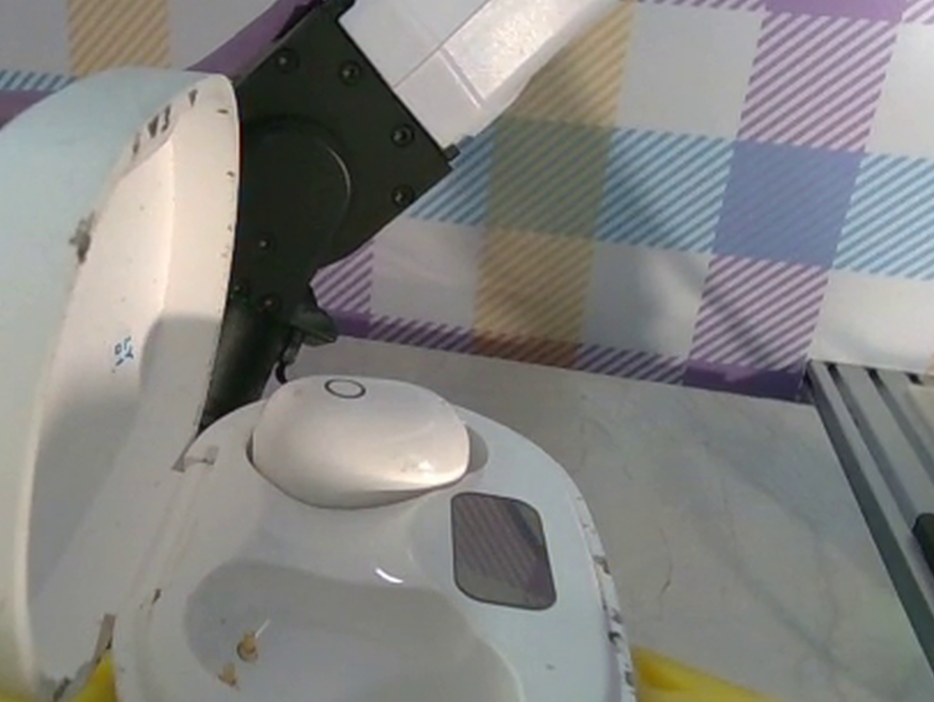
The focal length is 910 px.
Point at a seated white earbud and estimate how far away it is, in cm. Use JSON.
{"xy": [339, 443], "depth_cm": 8.7}
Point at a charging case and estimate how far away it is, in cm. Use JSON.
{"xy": [373, 698], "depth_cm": 7.0}
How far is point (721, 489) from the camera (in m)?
0.53
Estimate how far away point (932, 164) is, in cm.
63.1
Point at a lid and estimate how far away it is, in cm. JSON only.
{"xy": [5, 334], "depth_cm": 7.1}
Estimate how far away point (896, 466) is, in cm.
56.5
